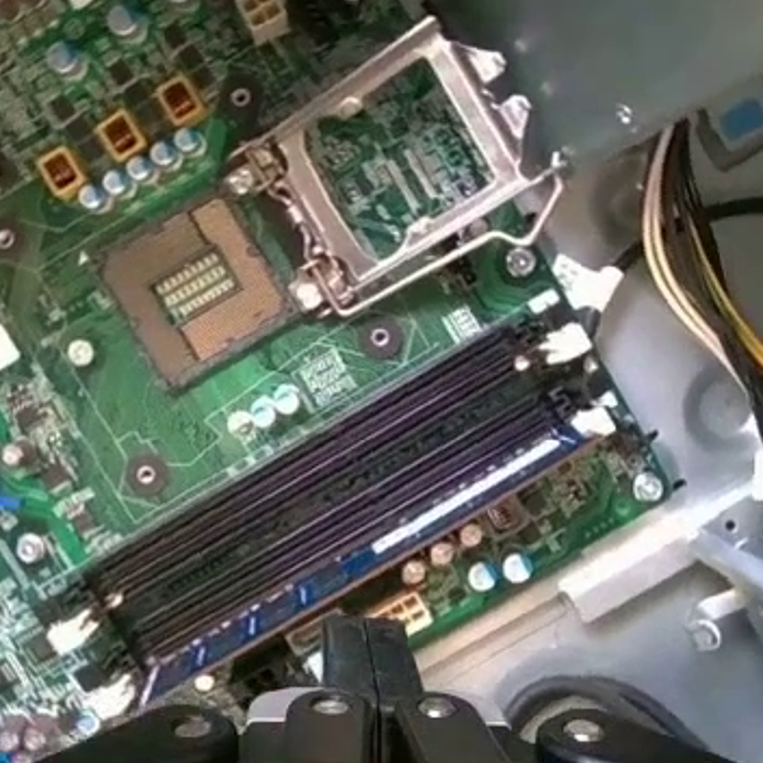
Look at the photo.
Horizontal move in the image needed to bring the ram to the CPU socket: left.
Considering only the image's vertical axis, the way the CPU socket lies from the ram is up.
